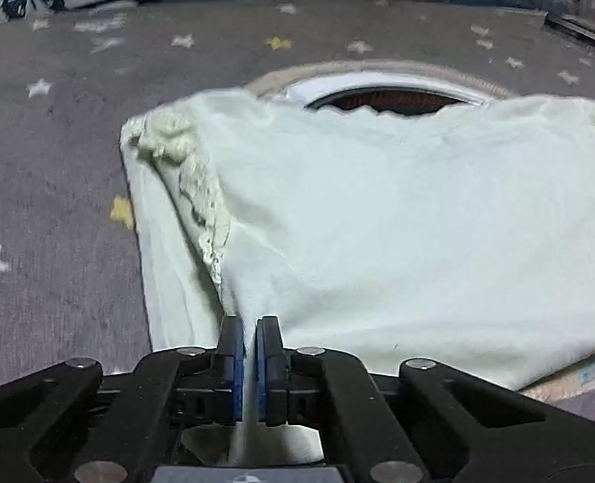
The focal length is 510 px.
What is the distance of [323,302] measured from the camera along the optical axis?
0.191 meters

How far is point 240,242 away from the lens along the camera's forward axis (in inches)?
8.55

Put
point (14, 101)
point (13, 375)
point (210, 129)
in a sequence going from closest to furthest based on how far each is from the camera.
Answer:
point (13, 375)
point (210, 129)
point (14, 101)

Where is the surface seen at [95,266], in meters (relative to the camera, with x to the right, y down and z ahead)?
(-0.092, 0.012, 0.221)

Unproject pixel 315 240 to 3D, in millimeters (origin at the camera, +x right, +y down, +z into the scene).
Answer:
(7, 0, 215)

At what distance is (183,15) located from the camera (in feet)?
1.548

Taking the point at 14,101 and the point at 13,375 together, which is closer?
the point at 13,375

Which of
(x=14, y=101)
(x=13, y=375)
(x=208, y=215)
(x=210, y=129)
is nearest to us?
(x=13, y=375)

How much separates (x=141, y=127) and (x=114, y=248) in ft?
0.285

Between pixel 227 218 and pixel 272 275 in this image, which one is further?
pixel 227 218

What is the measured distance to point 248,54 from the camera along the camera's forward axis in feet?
1.346

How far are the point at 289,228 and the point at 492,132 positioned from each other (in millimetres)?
188

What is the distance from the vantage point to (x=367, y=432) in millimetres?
72

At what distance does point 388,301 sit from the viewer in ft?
0.655

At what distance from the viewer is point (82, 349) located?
188mm

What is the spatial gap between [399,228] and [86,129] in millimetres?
205

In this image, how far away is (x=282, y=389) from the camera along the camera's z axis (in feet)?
0.321

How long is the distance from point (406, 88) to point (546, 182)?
0.161 m

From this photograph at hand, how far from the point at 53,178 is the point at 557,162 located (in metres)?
0.311

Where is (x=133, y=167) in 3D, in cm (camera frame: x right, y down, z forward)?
(-9.0, -4.0, 26.8)

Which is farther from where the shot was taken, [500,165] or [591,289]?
[500,165]

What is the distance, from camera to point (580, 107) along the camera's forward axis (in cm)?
35.4

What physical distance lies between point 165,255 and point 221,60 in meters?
0.230
